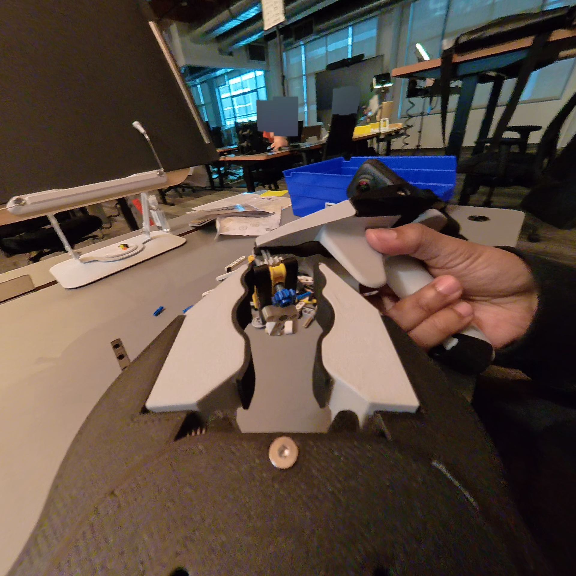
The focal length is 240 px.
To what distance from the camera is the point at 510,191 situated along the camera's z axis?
2.725 meters

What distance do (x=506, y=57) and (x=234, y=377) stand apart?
1.791m

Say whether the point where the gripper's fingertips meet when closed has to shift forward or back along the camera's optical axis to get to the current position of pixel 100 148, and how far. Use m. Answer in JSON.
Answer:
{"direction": "forward", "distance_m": 0.229}

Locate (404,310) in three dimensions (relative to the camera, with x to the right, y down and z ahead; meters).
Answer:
(0.078, 0.015, 0.161)

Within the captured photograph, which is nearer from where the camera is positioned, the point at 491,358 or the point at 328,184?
the point at 491,358

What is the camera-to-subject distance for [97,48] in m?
0.387

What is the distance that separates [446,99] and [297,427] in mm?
1694

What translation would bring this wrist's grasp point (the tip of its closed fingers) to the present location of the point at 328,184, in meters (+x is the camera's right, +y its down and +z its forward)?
(0.078, -0.188, 0.321)

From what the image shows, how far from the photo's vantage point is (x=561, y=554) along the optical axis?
0.382 feet

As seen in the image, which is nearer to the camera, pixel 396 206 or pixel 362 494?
pixel 362 494

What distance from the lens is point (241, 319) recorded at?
0.098 metres

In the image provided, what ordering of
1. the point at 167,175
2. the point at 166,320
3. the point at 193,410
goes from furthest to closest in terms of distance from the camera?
the point at 167,175
the point at 166,320
the point at 193,410

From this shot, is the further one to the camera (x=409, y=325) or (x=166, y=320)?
(x=166, y=320)

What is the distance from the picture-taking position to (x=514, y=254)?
158mm

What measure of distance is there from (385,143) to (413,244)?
5738 millimetres

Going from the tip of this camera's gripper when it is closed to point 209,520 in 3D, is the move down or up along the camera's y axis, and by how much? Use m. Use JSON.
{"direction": "down", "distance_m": 0.054}

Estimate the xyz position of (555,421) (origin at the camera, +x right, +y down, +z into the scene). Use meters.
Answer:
(0.180, 0.090, 0.163)

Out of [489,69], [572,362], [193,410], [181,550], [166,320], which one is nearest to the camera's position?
[181,550]

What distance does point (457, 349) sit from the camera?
0.513 ft

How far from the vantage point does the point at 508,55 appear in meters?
1.084

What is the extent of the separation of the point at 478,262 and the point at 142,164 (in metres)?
0.496

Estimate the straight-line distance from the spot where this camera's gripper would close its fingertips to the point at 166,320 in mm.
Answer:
220

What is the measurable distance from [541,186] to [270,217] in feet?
8.661

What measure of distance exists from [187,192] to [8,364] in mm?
5308

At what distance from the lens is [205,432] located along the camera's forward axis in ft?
0.214

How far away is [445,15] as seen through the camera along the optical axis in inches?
186.13

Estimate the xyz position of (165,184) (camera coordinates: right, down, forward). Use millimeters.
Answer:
(-227, -192, 447)
